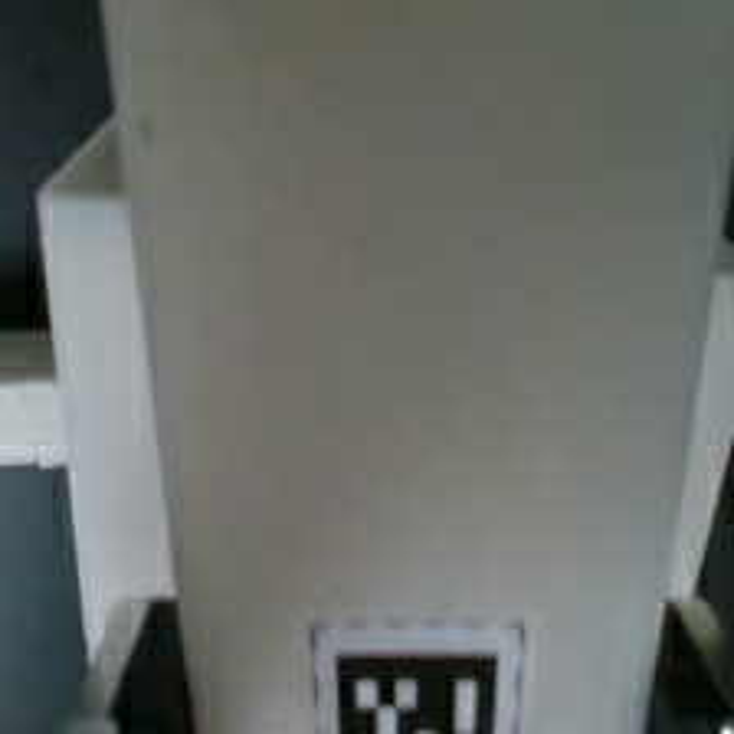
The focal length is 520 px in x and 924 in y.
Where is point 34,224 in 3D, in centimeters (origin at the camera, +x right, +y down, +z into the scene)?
(-13.9, -3.2, 21.3)

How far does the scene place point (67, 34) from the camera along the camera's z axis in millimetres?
198

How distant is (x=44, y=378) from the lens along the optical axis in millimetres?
211

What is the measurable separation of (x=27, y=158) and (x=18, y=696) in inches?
6.45

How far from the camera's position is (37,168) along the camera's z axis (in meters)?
0.208

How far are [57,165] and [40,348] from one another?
44 millimetres

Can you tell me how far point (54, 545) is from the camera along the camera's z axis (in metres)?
0.249

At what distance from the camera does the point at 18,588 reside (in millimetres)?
253

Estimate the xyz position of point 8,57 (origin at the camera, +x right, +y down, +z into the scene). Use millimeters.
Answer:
(-140, -66, 198)

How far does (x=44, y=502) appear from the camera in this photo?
9.56 inches

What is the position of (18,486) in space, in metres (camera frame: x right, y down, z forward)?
(-0.164, 0.033, 0.239)

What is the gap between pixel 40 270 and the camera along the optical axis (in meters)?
0.218

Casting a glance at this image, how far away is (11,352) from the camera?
21.5 cm

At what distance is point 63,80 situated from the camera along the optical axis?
0.660 feet
